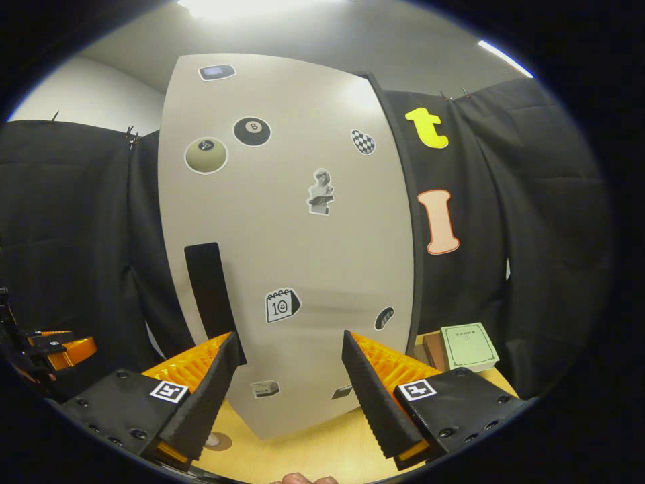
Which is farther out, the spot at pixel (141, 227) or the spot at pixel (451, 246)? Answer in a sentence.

Between the spot at pixel (451, 246) and the spot at pixel (141, 227), the one that lies farther from the camera is the spot at pixel (451, 246).

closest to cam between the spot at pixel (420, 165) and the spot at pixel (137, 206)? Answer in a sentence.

Between the spot at pixel (420, 165) and the spot at pixel (137, 206), the one more in the foreground is the spot at pixel (137, 206).

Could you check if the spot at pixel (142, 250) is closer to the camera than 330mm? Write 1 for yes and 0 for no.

0

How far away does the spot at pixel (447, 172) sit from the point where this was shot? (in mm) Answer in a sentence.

From the viewpoint of this photo, the spot at pixel (447, 172) is 834mm away.

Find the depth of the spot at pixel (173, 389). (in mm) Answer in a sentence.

From the look of it, the spot at pixel (173, 389) is 51mm from the camera.

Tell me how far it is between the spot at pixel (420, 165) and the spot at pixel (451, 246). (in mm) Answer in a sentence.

A string stretched from the spot at pixel (420, 165) to the spot at pixel (451, 246) would measure 424mm.

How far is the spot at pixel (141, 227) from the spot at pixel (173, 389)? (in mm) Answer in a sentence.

distance from the spot at pixel (141, 227) to the spot at pixel (173, 389) is roughly 675mm

